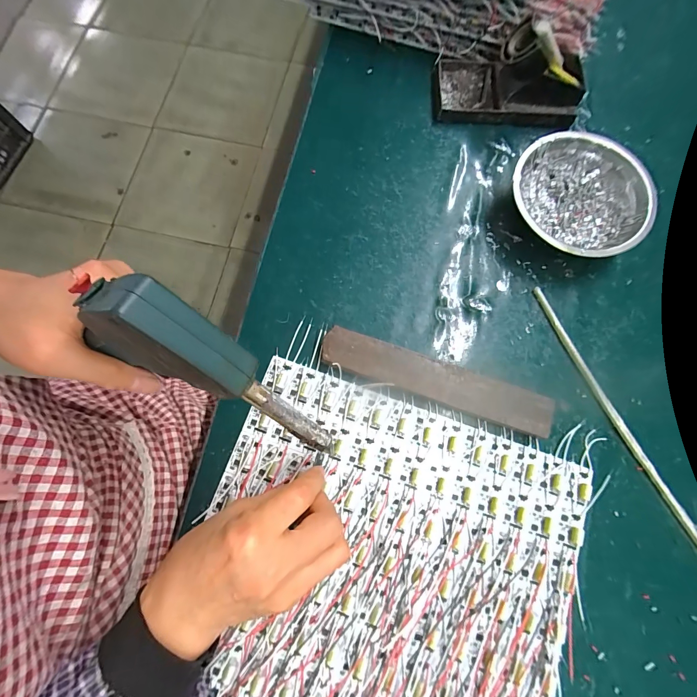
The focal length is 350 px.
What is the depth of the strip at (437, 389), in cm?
29.9
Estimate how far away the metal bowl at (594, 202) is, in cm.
33.1
